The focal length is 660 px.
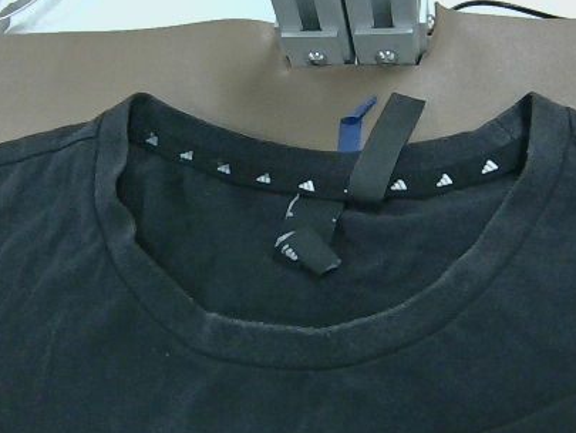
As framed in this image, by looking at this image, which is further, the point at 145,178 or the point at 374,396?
the point at 145,178

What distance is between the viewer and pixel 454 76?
0.958 feet

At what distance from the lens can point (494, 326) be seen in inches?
9.37

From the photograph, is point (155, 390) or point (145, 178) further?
point (145, 178)

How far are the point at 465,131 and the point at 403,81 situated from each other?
0.038 meters

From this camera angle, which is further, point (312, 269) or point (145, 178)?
point (145, 178)

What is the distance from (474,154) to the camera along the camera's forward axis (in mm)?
270

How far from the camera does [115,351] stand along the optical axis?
267mm

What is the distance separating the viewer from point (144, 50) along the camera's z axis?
342mm

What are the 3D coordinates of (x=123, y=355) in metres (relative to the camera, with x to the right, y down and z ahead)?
(-0.065, 0.054, 0.266)

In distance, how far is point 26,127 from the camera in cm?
33.6

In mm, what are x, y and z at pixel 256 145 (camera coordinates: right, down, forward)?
(-14, -32, 296)

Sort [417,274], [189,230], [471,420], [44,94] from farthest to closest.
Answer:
[44,94], [189,230], [417,274], [471,420]

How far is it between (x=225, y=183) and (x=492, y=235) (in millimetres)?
117

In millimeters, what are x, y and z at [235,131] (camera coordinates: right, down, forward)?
(-24, -39, 306)

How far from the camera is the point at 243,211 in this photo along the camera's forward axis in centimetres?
28.3

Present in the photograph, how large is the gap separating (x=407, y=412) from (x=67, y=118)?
0.217 meters

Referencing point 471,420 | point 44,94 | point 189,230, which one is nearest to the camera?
point 471,420

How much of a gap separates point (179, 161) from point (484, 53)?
14.8cm

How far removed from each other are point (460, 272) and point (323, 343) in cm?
5.8

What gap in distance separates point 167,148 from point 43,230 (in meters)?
0.065

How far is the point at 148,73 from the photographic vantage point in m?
0.334

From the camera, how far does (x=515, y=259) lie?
0.809 feet
